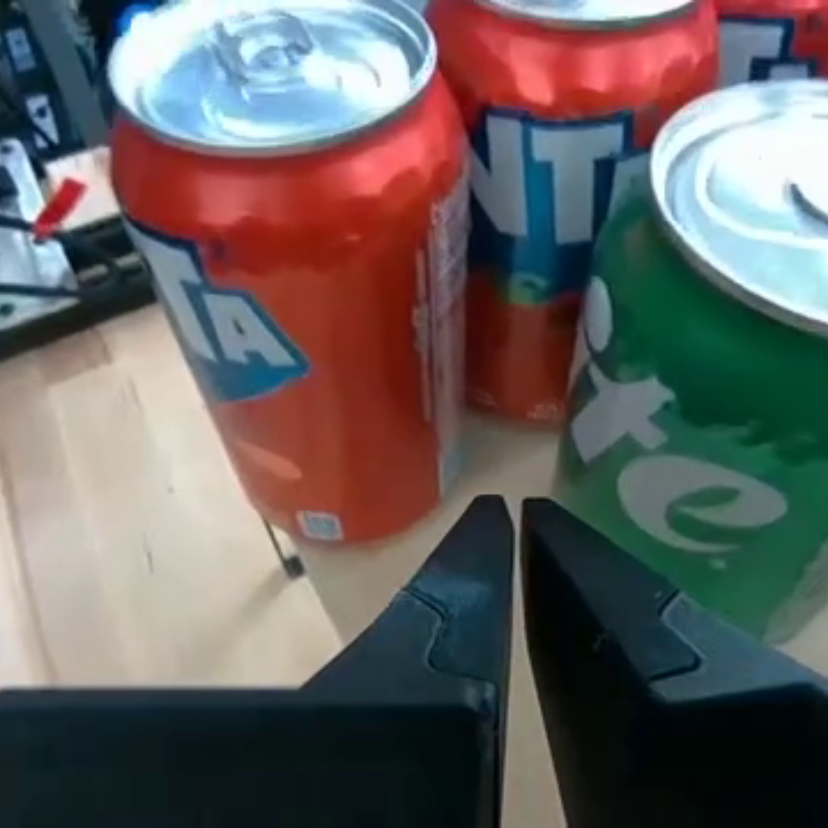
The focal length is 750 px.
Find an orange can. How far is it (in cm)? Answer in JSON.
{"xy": [290, 256], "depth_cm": 12.0}
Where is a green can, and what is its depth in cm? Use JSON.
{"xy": [808, 346], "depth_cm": 9.4}
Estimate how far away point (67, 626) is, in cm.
34.0
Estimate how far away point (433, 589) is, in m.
0.075
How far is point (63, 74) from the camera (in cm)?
130.0
